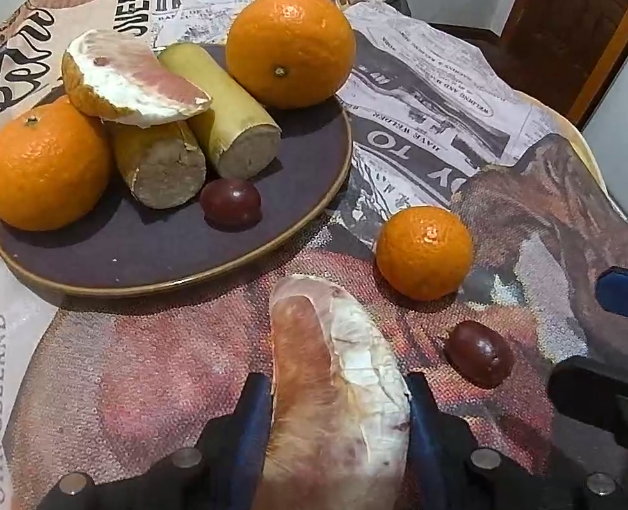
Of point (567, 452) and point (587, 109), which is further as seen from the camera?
point (587, 109)

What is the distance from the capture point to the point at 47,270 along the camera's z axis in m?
0.13

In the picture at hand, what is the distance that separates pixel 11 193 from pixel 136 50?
0.09m

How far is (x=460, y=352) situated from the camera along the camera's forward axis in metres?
0.13

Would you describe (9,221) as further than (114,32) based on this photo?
No

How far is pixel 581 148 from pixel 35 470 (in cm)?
46.6

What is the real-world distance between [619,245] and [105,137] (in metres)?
0.32

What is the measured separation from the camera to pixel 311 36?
16.5 cm

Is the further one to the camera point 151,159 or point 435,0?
point 435,0

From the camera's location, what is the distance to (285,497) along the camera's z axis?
0.292ft

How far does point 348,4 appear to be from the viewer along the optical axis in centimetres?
38.8

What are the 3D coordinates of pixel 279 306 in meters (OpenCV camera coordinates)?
(-0.012, 0.017, 0.134)

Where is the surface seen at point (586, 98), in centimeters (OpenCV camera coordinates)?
(88.9, -54.4, 100.4)

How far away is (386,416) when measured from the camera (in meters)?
0.10

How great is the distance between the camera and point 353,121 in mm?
220

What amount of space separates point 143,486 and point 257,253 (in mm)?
92

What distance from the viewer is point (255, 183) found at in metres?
0.18
